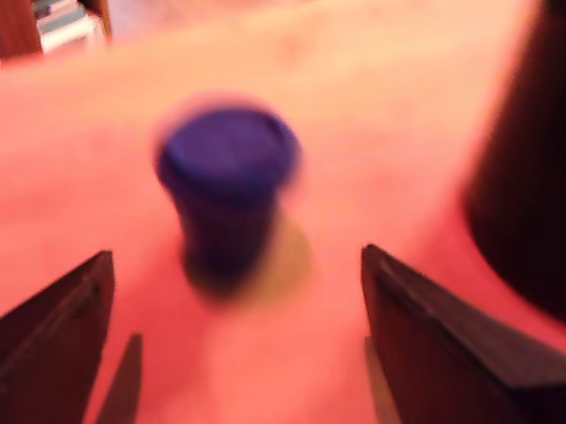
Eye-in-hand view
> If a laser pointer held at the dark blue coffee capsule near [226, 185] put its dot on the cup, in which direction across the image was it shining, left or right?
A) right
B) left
A
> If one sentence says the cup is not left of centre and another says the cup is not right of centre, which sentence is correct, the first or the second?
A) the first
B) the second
A
